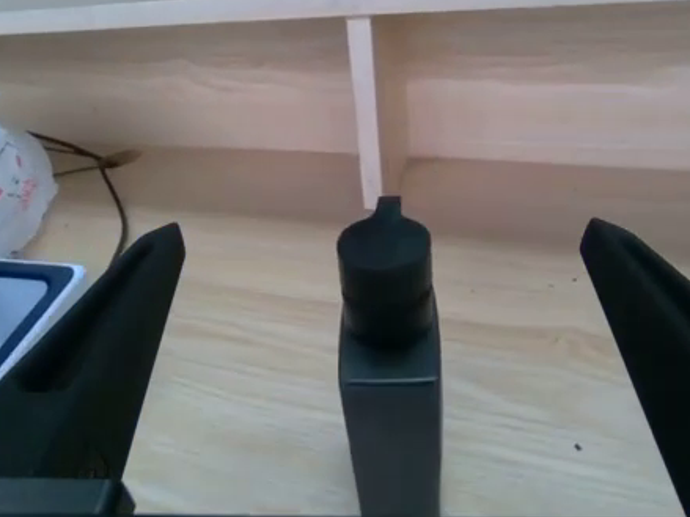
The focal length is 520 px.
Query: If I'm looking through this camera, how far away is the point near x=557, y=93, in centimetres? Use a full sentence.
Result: By my estimate, the point near x=557, y=93 is 41.0 cm from the camera.
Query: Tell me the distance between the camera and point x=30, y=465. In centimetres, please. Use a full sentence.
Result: From the viewpoint of this photo, point x=30, y=465 is 6.5 cm away.
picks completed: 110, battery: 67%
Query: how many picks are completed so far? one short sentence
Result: 110 picks are completed.
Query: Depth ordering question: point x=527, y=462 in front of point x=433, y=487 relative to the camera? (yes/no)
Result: no
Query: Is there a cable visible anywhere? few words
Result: Yes, on the left side.
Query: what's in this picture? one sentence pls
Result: A black bottle-like object with a round cap stands on a pale wooden surface between two black gripper fingers, with a cable, a crinkly white item and part of a white and blue object at the left.
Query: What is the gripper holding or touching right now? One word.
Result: Nothing
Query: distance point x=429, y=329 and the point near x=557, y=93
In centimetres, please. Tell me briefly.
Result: Straight-line distance, point x=429, y=329 to the point near x=557, y=93: 31.6 cm.
